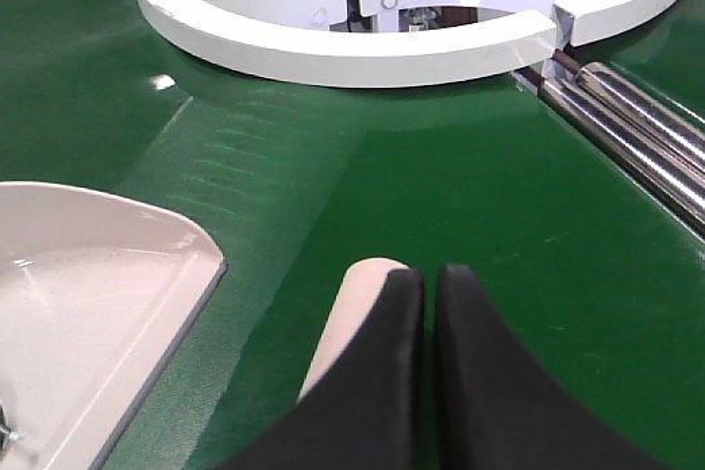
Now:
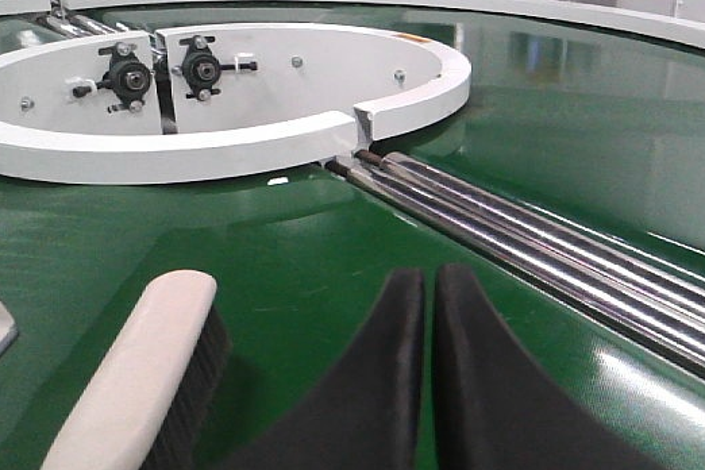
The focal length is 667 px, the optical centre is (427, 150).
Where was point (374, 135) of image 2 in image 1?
[575, 39]
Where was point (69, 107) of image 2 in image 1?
out of view
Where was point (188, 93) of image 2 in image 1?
out of view
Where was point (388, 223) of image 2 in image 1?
[587, 170]
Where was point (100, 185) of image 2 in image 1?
[293, 82]
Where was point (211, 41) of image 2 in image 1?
out of view
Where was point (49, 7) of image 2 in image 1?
out of view
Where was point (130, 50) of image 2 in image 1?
out of view
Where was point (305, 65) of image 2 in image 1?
out of view
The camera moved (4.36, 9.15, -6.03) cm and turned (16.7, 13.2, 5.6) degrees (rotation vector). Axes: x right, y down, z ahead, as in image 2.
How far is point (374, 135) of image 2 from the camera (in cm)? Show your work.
In image 1: (575, 39)
Lens distortion: small
With the camera's turn undone = (575, 39) rotated by (-16.7, -13.2, -5.6) degrees = (416, 230)
Disparity in y = 230 - 135 = 95 px
Pixels from centre = 230 - 150 = 80 px
Depth = (focal length * move down - pixels from centre * move ahead) / disparity = (667 * 9.15 - 80 * (-6.03)) / 95 = (6103.05 - (-482.4)) / 95 = 6585.45 / 95 = 69.3 cm
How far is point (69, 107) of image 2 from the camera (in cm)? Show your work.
In image 1: out of view, so can't triangulate
Estimated depth ~ 94.5 cm
